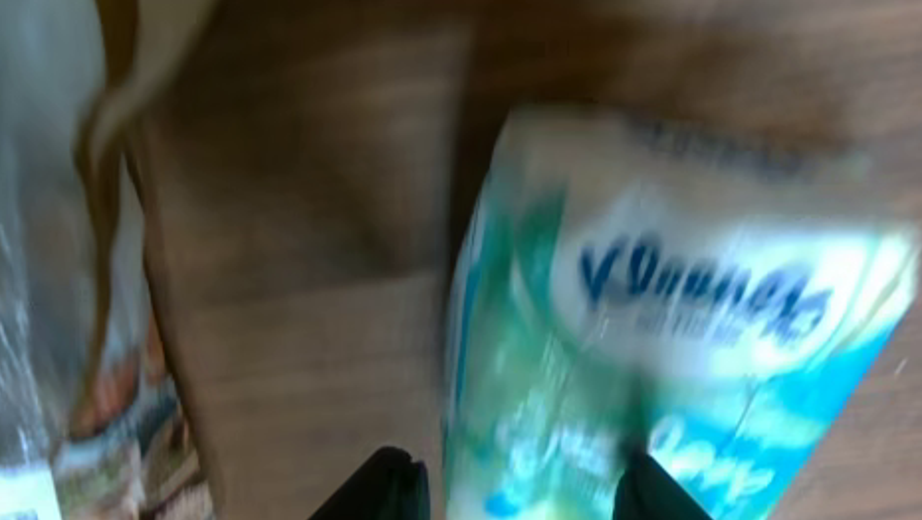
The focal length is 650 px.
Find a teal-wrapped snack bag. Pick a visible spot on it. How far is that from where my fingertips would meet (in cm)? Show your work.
Where the fingertips would meet: pixel (509, 483), depth ≈ 9.5 cm
Teal-wrapped snack bag: pixel (687, 266), depth ≈ 7.5 cm
Ahead = object depth - fingertip depth = 7.5 - 9.5 = -2.0 cm
Right of the fingertips ≈ 2.1 cm
Down from the fingertips ≈ -3.2 cm
Straight-line distance = √(ahead² + right² + down²) = √((-2.0)² + 2.1² + (-3.2)²) = 4.3 cm
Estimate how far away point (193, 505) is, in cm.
13.0
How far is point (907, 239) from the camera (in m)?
0.075
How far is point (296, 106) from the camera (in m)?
0.090
